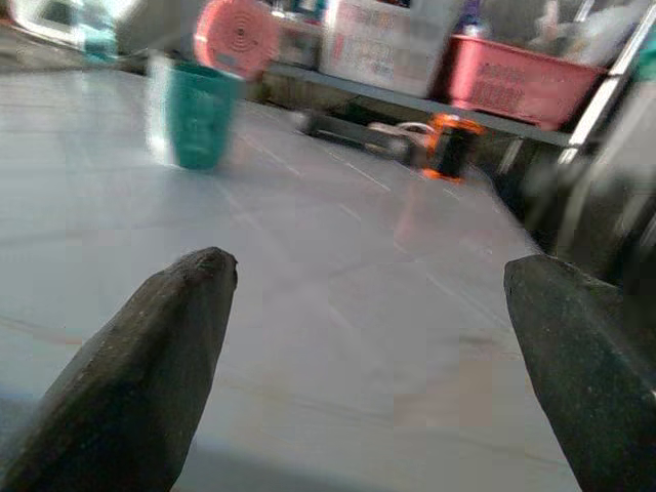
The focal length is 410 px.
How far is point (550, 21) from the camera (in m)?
0.846
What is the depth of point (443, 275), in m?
0.336
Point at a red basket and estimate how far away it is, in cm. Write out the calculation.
Position in the image: (525, 79)
Edge pixels: (445, 66), (580, 101)
Apparent span = √((580 − 445)² + (101 − 66)²) = 139 px
Actual span ≈ 26.3 cm
Depth = focal length × actual span ÷ apparent span = 410 × 26.3 ÷ 139 = 77.6 cm
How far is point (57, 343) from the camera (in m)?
0.184
